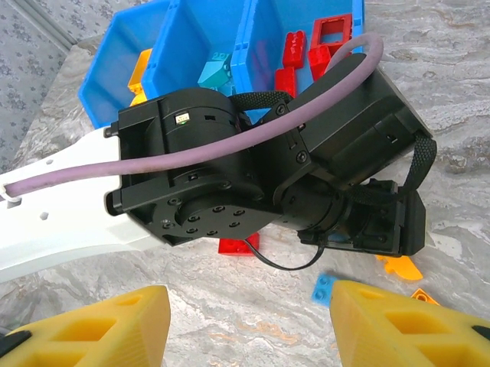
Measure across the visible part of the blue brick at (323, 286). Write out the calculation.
Real span: about 3.3 cm
Opposite edges: (319, 303), (327, 275)
Span in the image = sqrt((327 - 319)^2 + (303 - 275)^2) = 29 px
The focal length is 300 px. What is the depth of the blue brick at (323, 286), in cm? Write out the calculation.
Depth = focal length * real span / span in the image = 300 * 3.3 / 29 = 34.1 cm
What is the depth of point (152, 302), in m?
0.080
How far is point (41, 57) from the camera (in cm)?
83.2
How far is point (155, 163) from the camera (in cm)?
13.5
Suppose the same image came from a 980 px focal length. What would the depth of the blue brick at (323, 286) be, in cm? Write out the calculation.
Depth = focal length * real span / span in the image = 980 * 3.3 / 29 = 111.5 cm
